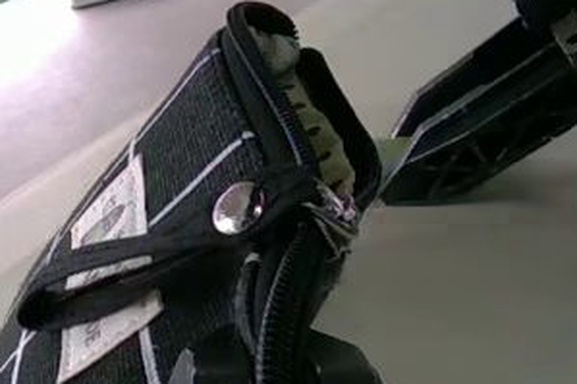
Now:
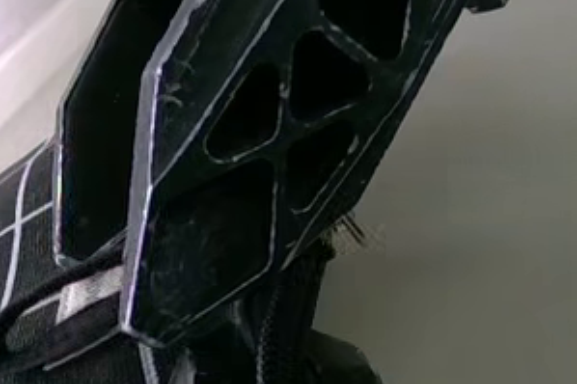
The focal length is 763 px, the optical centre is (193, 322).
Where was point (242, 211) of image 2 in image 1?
moved
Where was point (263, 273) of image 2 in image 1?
moved
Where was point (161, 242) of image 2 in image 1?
moved
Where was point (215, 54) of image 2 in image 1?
moved
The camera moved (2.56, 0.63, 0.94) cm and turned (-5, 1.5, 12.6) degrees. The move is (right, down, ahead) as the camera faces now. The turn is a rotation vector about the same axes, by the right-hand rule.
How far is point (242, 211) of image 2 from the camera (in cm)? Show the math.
Same point in image 1: it moved, so can't triangulate
Depth: about 8.8 cm
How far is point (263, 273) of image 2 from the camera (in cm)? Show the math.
Same point in image 1: it moved, so can't triangulate
Depth: about 9.1 cm
